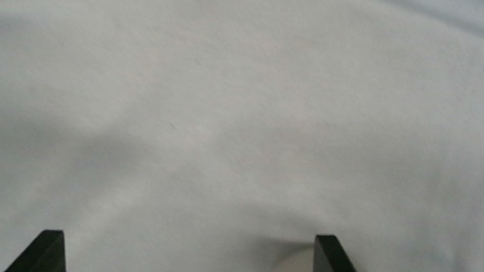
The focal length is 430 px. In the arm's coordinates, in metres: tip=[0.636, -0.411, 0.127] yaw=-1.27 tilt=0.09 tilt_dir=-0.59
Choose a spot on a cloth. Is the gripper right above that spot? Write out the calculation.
Cloth: at (129, 51)
Going straight down, the gripper lands at: (190, 180)
Gap right in the image ≈ -0.038 m
Gap up in the image ≈ 0.088 m
Image right, in the arm's axes = (cos(yaw), sin(yaw)) = (cos(-1.27), sin(-1.27)) = (0.296, -0.955)
Image up, in the arm's axes = (-sin(yaw), cos(yaw)) = (0.955, 0.296)
Move = gap right × image right + gap up × image up = -0.038 × (0.296, -0.955) + 0.088 × (0.955, 0.296) = (0.073, 0.062) m
New position = tip + move = (0.636, -0.411) + (0.073, 0.062) = (0.709, -0.349) m
Length of the move = √(0.073² + 0.062²) = 0.096 m
Lined up (within 0.02 m)? 0.096 ≥ 0.02, so no
